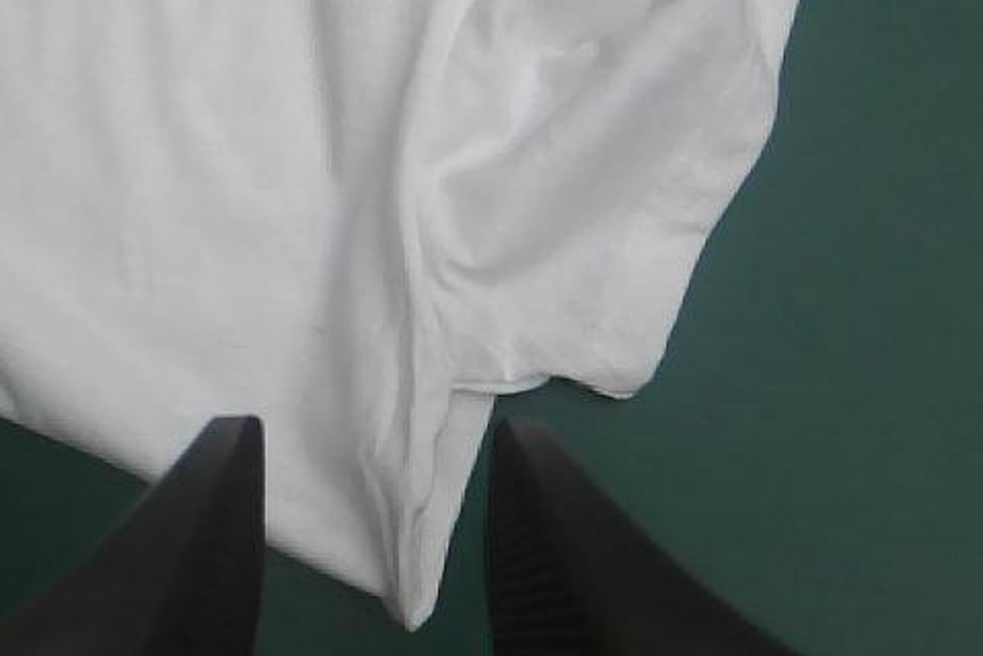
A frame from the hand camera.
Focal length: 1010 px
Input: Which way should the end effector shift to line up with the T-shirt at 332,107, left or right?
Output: left
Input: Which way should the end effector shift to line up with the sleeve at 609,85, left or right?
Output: right
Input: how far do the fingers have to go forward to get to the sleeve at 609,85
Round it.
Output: Still 8 inches.
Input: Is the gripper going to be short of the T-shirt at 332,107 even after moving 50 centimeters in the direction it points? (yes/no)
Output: no
